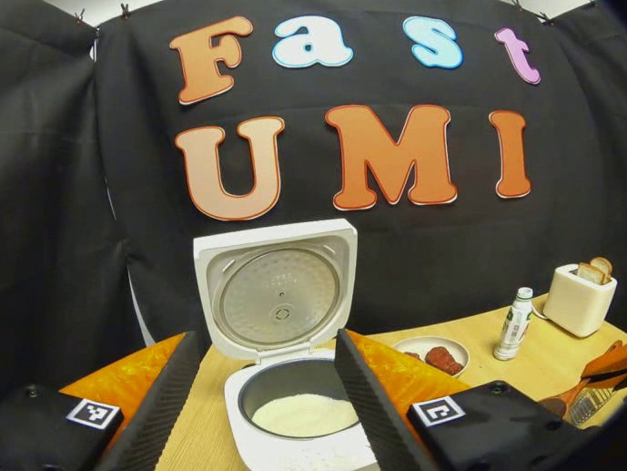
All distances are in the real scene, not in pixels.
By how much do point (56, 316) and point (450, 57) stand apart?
1.41 meters

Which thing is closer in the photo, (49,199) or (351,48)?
(49,199)

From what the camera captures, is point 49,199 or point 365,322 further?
point 365,322

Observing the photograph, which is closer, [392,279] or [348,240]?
[348,240]

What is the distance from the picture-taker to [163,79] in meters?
0.73

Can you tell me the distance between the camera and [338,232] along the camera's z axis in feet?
1.39

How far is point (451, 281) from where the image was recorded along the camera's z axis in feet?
2.62

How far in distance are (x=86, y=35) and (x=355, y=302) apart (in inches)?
59.29

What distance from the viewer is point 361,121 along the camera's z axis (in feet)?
2.38

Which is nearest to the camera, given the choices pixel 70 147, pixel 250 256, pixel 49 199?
pixel 250 256

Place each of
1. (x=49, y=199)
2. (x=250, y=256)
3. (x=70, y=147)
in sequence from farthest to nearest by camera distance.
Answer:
(x=70, y=147) → (x=49, y=199) → (x=250, y=256)

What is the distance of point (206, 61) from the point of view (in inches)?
28.22

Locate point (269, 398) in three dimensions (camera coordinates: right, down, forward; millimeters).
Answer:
(-71, 376, 500)

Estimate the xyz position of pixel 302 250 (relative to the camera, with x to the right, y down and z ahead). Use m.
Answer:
(-0.016, 0.026, 0.424)

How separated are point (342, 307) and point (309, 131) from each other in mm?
532

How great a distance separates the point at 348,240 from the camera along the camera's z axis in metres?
0.44

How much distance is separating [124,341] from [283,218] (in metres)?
0.74

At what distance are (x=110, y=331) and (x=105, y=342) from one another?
5.1 cm

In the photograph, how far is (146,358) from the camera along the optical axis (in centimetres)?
10.3

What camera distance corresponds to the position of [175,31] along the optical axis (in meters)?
0.69

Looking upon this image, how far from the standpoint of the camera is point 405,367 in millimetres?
110

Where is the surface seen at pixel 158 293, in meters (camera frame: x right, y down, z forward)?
(-0.560, 0.255, 0.944)

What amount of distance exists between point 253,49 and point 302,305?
82.1 cm
